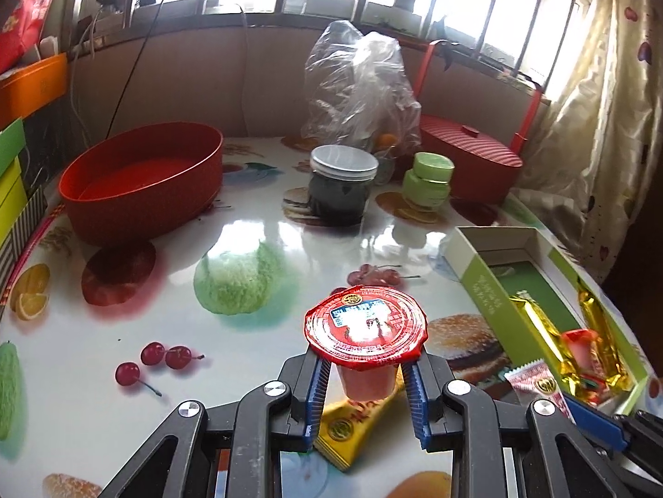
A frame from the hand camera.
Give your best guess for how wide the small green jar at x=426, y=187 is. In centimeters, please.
Something like 5.7 cm.
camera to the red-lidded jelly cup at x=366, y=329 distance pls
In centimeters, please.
Somewhere near 10.5 cm.
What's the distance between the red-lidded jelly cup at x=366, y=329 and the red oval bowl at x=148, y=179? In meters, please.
The distance is about 0.364 m.
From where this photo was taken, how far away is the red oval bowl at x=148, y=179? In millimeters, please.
Roughly 290 mm.
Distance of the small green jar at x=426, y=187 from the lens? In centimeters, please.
About 33.6 cm from the camera.
